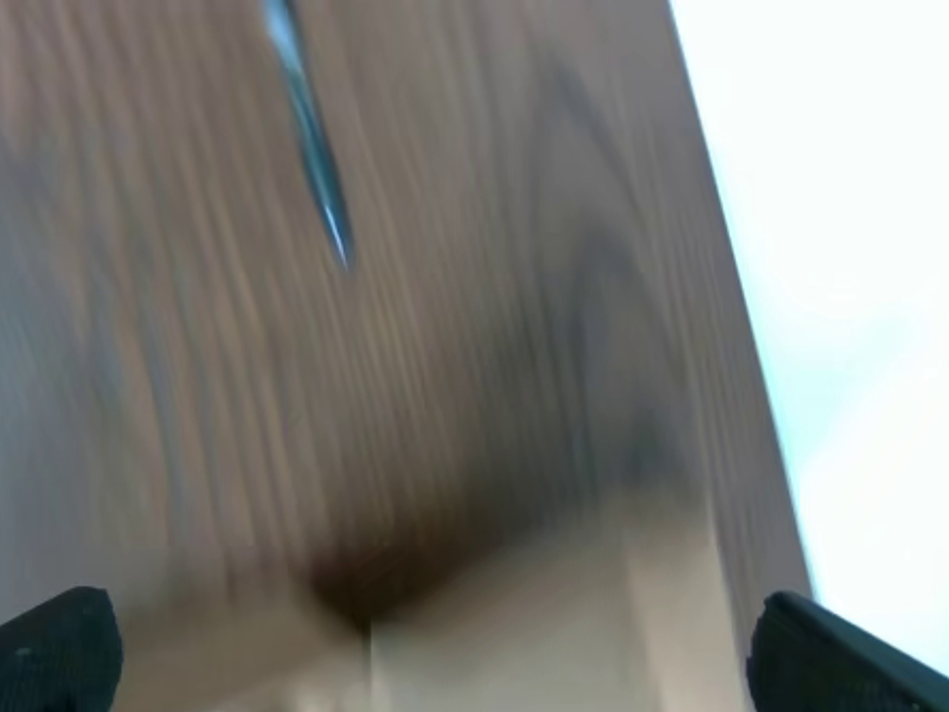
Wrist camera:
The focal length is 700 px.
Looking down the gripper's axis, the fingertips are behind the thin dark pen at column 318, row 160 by 24.3 cm.
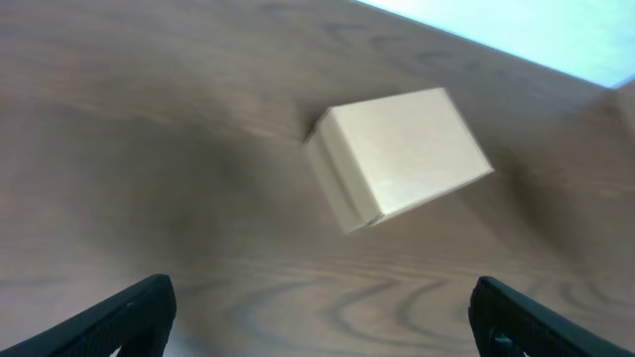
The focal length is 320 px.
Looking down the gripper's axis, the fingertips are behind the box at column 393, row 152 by 27.5 cm.
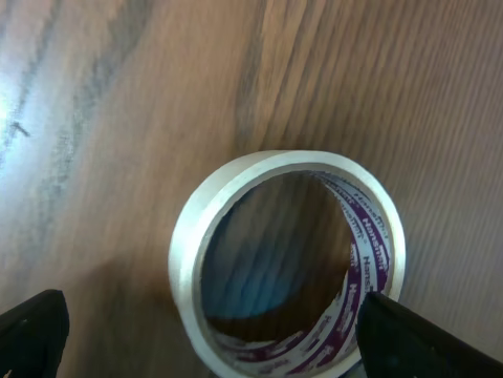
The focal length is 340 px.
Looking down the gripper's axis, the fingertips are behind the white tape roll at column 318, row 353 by 2.4 cm.
